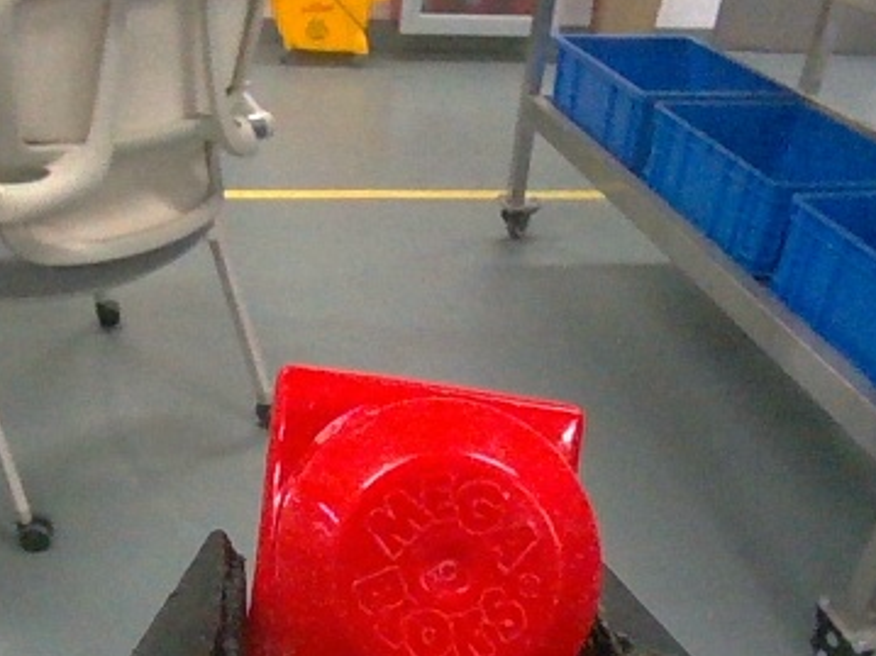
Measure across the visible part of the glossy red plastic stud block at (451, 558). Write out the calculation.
Real size ≈ 2.8 cm
Edges: (262, 535), (599, 577)
Size in the image = √((599 - 262)² + (577 - 535)²) = 340 px
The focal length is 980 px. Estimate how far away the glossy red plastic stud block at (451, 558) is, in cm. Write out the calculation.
Distance from the camera = focal length × real size / size in the image = 980 × 2.8 / 340 = 8.1 cm
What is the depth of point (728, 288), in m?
1.582
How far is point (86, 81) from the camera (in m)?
1.259
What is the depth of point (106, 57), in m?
1.231
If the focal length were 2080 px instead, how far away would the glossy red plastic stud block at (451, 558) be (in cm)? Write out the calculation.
Distance from the camera = focal length × real size / size in the image = 2080 × 2.8 / 340 = 17.1 cm
